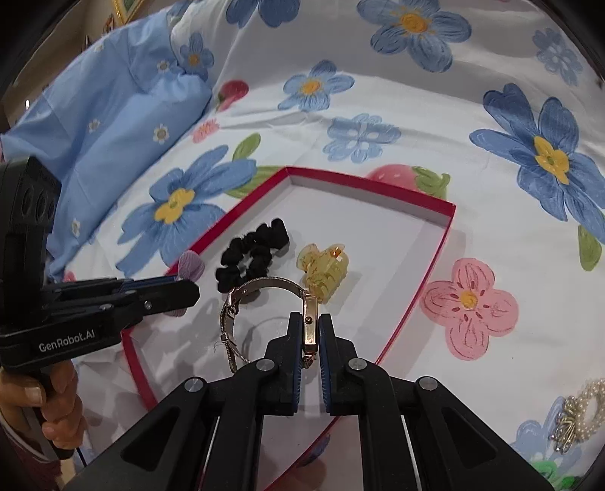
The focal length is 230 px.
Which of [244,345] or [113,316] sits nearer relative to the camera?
[113,316]

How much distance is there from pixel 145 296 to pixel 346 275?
148 mm

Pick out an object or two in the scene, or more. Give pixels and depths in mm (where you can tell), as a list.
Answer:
- blue pillow [105,124]
- metal charm [577,411]
- black scrunchie [252,255]: 212 mm
- shallow red-rimmed tray [430,259]
- rose-gold watch [260,299]: 196 mm
- pale bow [191,265]: 156 mm

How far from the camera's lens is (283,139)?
341 mm

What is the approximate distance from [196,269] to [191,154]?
0.372 metres

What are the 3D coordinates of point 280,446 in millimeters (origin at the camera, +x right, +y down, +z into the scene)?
(-18, 122, 115)

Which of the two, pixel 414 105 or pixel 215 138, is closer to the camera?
pixel 414 105

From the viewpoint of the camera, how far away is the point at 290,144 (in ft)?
1.091

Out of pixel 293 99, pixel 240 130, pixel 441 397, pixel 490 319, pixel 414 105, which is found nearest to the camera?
pixel 441 397

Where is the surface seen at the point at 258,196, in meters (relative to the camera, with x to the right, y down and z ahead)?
(-0.059, -0.076, 0.271)

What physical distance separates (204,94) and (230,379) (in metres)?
0.674

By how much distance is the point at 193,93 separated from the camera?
440 mm

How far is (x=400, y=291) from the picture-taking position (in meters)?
0.166

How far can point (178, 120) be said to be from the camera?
1.466 ft

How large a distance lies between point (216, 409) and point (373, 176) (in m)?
0.260

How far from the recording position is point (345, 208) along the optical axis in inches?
9.37

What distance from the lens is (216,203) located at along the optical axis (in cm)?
29.1

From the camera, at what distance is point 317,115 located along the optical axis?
1.066 ft
